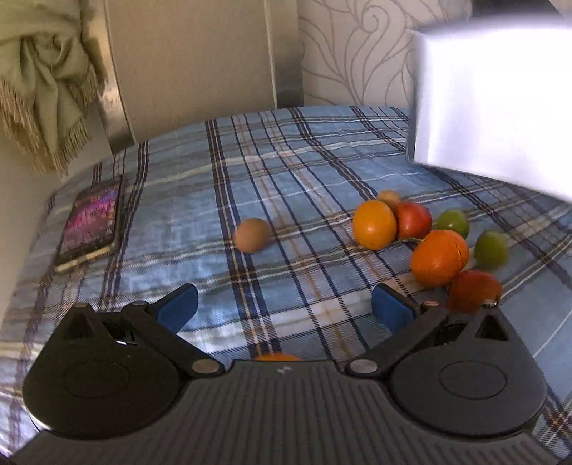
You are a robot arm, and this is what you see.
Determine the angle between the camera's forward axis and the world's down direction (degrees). 49
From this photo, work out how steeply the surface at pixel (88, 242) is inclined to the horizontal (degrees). 1
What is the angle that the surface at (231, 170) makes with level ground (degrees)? 0
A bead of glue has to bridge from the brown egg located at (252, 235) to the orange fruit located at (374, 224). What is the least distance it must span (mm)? 57
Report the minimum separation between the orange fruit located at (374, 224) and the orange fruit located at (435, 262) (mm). 23
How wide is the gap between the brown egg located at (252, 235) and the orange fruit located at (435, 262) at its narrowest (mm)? 96
